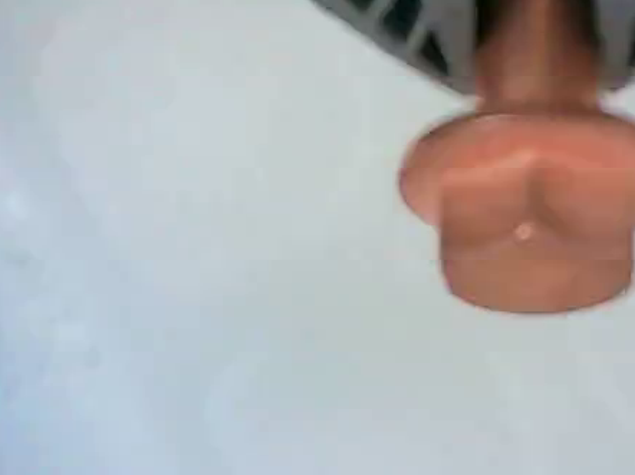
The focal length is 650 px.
From the viewpoint of this photo, the surface at <525, 42> is 82 mm away.
In the real scene, the surface at <525, 42> and the surface at <492, 46> are separated by 5 mm, point to point.
The segment joining the copper bolt @ <533, 215> and the surface at <293, 71> has a length of 173 mm.
From the viewpoint of this photo, the copper bolt @ <533, 215> is 77 mm away.
